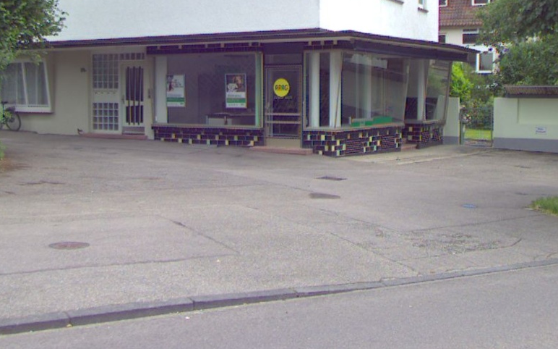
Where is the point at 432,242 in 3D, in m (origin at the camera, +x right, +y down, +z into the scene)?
(1.71, 0.72, 8.29)

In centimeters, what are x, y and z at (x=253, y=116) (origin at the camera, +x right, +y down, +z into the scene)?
(-70, -147, 1868)

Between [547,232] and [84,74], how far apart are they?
15396 mm

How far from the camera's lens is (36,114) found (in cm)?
2199

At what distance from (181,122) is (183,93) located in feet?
8.14

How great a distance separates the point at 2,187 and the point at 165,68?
33.8 ft

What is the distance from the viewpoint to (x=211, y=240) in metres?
7.49

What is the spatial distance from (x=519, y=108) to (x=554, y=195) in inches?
517

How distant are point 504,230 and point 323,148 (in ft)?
29.3

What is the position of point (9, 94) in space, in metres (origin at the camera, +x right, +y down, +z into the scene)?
(-9.10, -2.58, 23.13)

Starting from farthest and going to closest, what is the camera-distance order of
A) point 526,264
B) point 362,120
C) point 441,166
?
point 362,120
point 441,166
point 526,264

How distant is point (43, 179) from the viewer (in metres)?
11.1

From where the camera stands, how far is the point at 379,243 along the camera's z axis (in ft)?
26.1

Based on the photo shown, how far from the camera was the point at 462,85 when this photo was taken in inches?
1471

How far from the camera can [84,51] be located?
2096 cm

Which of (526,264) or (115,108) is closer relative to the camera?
(526,264)

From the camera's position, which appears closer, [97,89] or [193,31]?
[193,31]

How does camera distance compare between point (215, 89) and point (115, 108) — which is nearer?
point (115, 108)

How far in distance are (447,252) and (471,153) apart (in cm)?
1143

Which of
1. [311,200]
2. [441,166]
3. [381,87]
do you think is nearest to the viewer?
[311,200]

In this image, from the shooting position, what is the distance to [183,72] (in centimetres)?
2157

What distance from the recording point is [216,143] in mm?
18389

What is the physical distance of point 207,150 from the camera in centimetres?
1687
